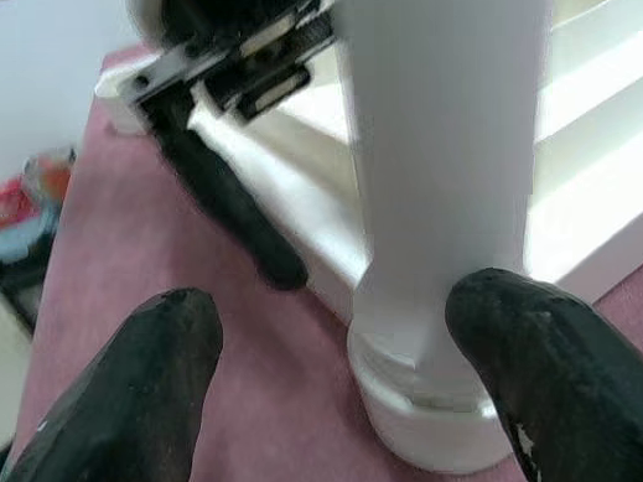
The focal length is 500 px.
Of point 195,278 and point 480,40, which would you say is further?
point 195,278

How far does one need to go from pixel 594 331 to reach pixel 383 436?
109mm

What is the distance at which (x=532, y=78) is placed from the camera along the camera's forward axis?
0.287 feet

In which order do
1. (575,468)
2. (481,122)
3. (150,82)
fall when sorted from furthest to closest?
(150,82), (481,122), (575,468)

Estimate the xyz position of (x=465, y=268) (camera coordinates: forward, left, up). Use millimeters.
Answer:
(102, -29, -5)

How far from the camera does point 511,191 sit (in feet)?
0.32

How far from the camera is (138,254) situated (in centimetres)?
29.4

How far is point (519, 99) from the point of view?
0.287 ft

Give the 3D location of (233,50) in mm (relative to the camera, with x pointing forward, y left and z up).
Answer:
(157, 28, 60)

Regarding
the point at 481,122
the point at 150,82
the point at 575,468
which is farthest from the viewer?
the point at 150,82

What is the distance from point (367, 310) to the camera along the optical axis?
130 mm

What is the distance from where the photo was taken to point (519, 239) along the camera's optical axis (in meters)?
0.10

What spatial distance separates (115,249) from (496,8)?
0.27 meters

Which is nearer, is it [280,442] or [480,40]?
[480,40]

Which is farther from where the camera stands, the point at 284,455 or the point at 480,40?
the point at 284,455

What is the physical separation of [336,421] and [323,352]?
0.03 metres

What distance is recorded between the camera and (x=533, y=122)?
92mm

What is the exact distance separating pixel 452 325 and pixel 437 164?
0.099 ft

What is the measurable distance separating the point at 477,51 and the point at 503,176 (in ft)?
0.08

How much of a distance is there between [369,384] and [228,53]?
109mm

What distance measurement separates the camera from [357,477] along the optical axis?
0.535 ft

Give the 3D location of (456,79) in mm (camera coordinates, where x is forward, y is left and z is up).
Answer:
(83, -22, 26)

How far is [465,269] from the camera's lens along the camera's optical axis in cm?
10.2
